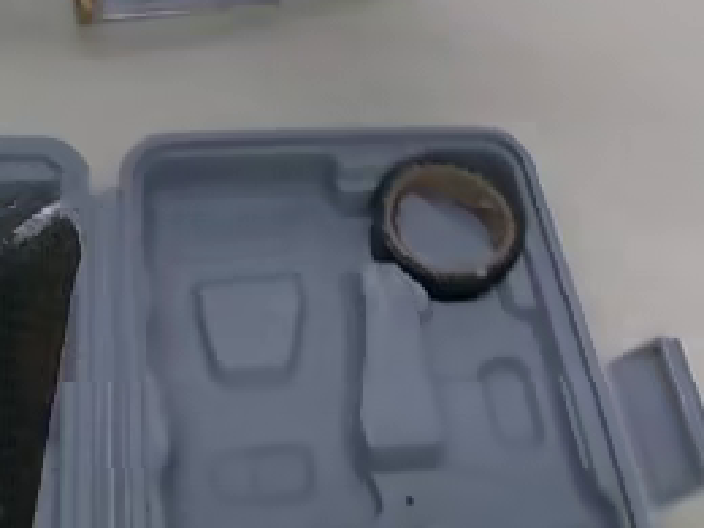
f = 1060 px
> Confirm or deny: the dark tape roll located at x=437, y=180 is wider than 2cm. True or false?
True
